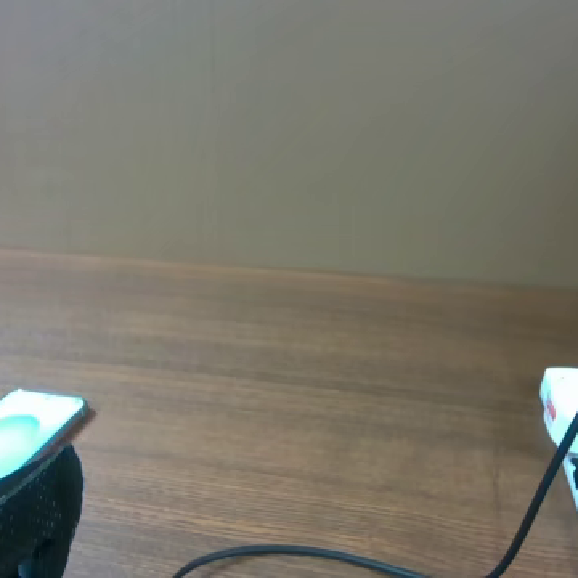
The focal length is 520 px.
**What about the phone at pixel <26, 423>, within 17 centimeters of the jaw tips? Write 1 for yes and 0 for no.**
0

